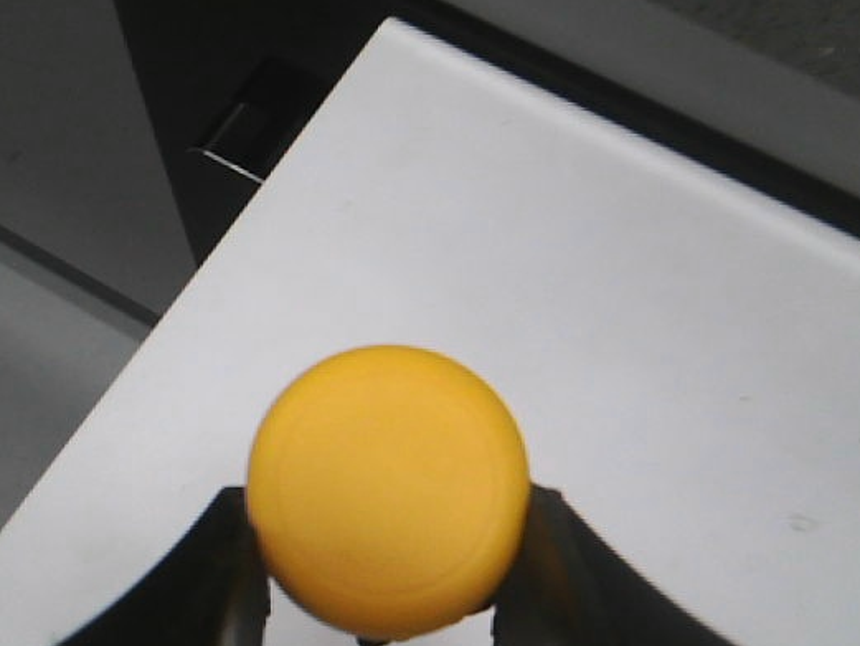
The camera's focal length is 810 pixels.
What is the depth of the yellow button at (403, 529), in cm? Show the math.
Real size ≈ 4.2 cm
Edge pixels: (341, 354), (439, 627)
Size in pixels = √((439 - 341)² + (627 - 354)²) = 290 px
Depth = focal length × real size / size in pixels = 810 × 4.2 / 290 = 11.7 cm
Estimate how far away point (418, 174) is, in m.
0.326
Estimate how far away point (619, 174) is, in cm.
33.7
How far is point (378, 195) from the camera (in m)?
0.319
